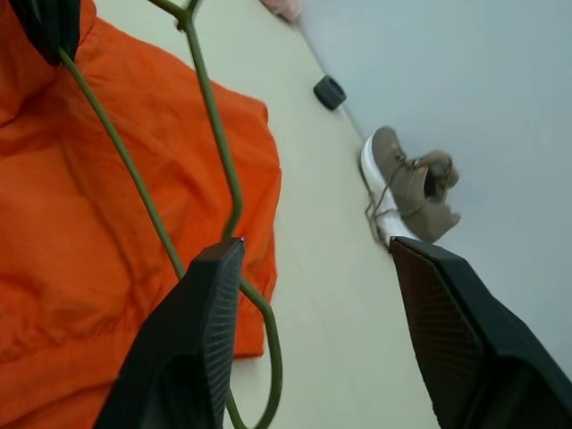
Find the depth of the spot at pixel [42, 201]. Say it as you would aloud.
twenty centimetres
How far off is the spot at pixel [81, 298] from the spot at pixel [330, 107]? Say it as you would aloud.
sixty centimetres
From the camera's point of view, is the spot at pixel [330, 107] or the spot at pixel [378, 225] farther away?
the spot at pixel [330, 107]
